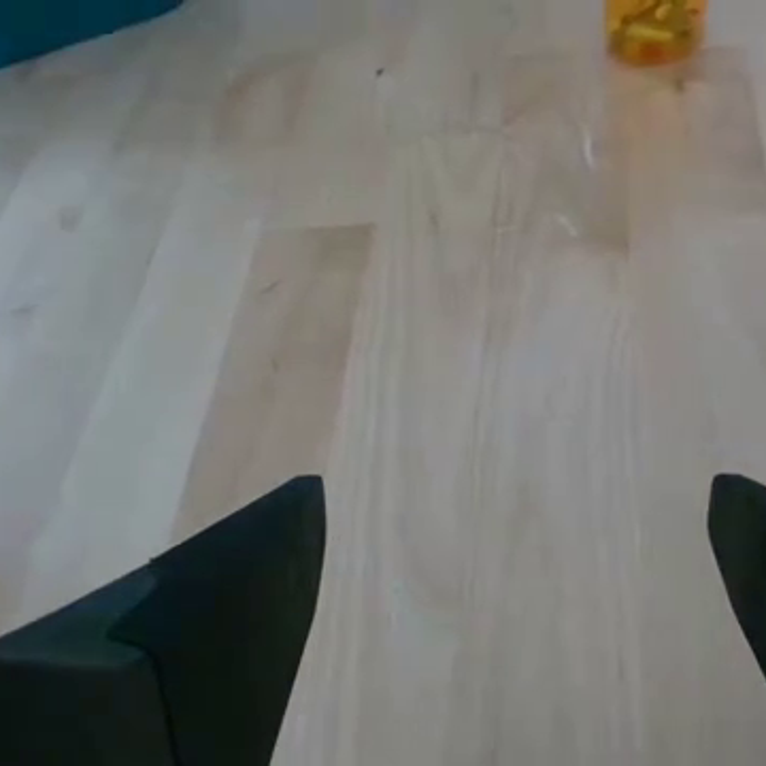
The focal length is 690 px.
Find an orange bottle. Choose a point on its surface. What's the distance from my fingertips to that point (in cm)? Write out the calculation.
Where the fingertips would meet: at (522, 509), depth: about 11.0 cm
Orange bottle: at (658, 43), depth: about 26.9 cm
Forward = object depth - fingertip depth = 26.9 - 11.0 = 15.9 cm
Right of the fingertips: about 6.9 cm
Down from the fingertips: about -15.5 cm
Total distance = sqrt(forward^2 + right^2 + down^2) = sqrt(15.9^2 + 6.9^2 + (-15.5)^2) = 23.3 cm
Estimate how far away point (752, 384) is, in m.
0.196
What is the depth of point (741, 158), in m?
0.238
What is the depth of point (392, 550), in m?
0.194
